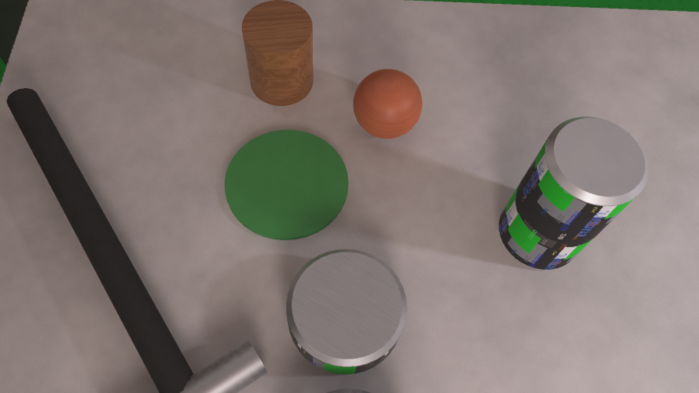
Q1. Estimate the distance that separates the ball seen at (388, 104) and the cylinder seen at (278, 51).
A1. Measured point to point, the ball seen at (388, 104) and the cylinder seen at (278, 51) are 95 mm apart.

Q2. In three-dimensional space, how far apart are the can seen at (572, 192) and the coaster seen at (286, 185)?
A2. distance from the can seen at (572, 192) to the coaster seen at (286, 185) is roughly 226 mm

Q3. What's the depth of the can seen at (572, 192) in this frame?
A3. The camera sees the can seen at (572, 192) at a depth of 378 mm.

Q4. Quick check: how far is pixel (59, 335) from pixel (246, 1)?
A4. Measured in 3D, the distance from pixel (59, 335) to pixel (246, 1) is 346 mm.

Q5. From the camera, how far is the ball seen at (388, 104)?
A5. Along the camera's viewing axis, the ball seen at (388, 104) is 483 mm out.

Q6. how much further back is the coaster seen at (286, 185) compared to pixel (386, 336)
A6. The difference in camera distance, the coaster seen at (286, 185) minus pixel (386, 336), is 84 mm.

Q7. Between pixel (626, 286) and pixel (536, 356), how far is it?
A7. Pixel (536, 356) and pixel (626, 286) sit about 96 mm from each other.

